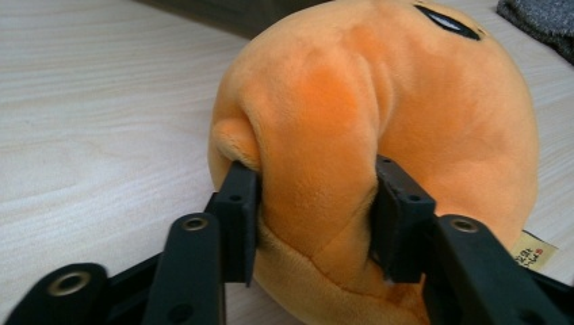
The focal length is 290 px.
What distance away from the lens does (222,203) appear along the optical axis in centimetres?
7.2

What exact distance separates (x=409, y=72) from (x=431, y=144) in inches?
0.92

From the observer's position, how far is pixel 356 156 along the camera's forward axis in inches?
3.19

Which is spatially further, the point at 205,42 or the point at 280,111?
the point at 205,42

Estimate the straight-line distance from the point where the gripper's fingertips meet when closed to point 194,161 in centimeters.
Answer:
7.3

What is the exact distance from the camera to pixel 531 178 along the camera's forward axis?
9.4 cm

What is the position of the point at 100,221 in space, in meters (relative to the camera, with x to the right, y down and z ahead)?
(-0.083, 0.026, 0.130)

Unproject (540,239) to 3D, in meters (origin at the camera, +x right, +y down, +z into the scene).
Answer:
(0.154, 0.046, 0.177)

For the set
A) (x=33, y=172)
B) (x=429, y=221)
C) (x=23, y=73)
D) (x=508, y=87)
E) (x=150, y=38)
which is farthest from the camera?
(x=150, y=38)

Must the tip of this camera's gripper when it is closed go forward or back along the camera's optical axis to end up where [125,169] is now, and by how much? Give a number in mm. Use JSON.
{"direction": "forward", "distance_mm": 32}

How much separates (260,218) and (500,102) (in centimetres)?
8.2

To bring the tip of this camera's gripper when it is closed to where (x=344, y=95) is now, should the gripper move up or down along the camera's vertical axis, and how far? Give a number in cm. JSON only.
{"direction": "up", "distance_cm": 2.6}

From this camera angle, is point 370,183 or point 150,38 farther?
point 150,38

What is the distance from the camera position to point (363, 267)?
84mm

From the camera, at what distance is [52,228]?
0.125m

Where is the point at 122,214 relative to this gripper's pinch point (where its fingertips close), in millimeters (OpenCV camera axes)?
(-85, 16, 21)

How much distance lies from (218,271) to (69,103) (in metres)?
0.158

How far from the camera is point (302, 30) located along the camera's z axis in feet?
0.291

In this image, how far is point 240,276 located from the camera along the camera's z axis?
3.02 inches

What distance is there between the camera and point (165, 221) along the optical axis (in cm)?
13.6

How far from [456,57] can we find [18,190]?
183 mm

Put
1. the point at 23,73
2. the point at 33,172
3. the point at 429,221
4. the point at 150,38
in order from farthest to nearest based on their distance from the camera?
the point at 150,38 → the point at 23,73 → the point at 33,172 → the point at 429,221

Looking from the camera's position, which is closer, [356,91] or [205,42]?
[356,91]

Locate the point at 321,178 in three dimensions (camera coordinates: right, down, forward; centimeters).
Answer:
(0.9, 0.4, 8.0)

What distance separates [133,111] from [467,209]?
16.7 centimetres

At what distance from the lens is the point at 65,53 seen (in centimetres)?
17.9

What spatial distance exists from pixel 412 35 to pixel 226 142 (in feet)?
0.222
